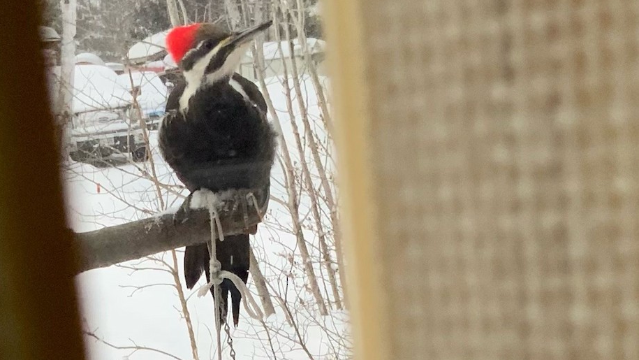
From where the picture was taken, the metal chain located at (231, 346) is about 1.3 meters away.
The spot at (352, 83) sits 0.6 meters from the camera.
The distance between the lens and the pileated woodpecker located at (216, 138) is 1.2 meters.
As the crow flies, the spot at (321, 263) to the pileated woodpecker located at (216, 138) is 0.2 meters.
